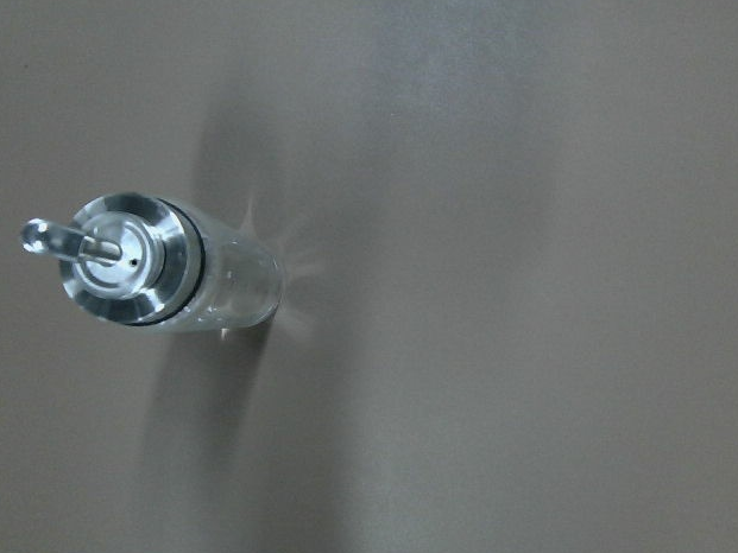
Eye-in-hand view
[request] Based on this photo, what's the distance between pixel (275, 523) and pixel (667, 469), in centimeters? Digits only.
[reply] 26.5
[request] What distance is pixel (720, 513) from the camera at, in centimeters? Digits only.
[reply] 36.4
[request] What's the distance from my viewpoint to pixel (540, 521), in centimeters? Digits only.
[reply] 36.6
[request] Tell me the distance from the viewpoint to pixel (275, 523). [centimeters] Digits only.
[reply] 37.0
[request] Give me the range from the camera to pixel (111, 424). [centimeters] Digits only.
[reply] 37.5
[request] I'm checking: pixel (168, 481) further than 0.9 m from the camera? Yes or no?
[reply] No.
